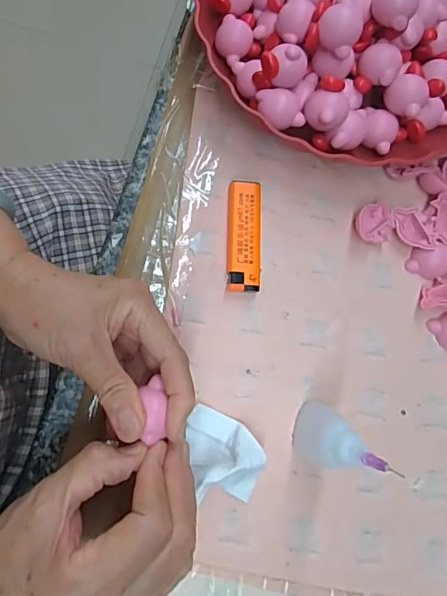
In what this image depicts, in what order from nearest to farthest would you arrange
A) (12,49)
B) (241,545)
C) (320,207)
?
(241,545) < (320,207) < (12,49)

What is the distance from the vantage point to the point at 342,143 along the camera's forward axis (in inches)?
12.80

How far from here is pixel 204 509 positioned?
0.31 m

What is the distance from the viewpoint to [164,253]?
324 millimetres

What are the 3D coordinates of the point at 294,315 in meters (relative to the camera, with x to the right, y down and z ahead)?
(0.049, 0.009, 0.340)

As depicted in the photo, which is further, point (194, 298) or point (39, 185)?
point (39, 185)

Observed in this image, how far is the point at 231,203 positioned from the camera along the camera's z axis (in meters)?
0.33

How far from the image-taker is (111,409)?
248mm

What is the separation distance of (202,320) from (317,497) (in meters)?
0.14

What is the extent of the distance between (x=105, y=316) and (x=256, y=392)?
0.13 metres

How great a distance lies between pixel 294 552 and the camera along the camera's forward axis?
32.7cm

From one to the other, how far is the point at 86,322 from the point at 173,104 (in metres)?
0.19

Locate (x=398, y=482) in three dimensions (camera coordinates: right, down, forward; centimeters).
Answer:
(11.4, 11.8, 34.3)

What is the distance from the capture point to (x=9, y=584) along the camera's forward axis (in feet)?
0.72

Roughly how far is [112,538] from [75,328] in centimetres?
9.6

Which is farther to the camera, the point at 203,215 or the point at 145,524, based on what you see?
the point at 203,215

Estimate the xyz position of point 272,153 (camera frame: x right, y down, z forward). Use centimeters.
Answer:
(3.8, -11.5, 34.6)

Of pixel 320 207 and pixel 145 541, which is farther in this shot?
pixel 320 207

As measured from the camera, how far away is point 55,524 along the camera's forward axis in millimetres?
227

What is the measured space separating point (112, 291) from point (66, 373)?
94 mm

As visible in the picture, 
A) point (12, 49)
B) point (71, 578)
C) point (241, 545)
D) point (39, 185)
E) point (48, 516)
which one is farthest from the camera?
point (12, 49)

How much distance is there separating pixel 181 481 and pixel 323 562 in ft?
0.45

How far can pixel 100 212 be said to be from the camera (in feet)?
1.41
